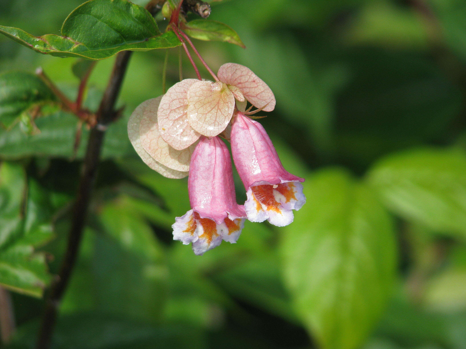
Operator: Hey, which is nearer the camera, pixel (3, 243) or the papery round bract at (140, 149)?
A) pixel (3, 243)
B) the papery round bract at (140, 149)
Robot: B
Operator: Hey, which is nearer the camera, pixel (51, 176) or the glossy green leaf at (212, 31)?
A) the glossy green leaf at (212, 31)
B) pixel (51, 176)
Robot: A
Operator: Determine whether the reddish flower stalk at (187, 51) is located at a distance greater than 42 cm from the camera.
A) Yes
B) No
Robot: B
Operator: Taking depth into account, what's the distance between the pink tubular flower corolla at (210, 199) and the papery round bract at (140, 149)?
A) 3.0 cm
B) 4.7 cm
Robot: A
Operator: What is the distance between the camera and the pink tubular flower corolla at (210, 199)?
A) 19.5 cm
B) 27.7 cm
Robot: A
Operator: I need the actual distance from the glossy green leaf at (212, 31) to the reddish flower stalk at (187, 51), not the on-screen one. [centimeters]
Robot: 1.4 cm.
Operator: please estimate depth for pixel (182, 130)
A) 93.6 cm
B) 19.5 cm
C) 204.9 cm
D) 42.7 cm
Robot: B
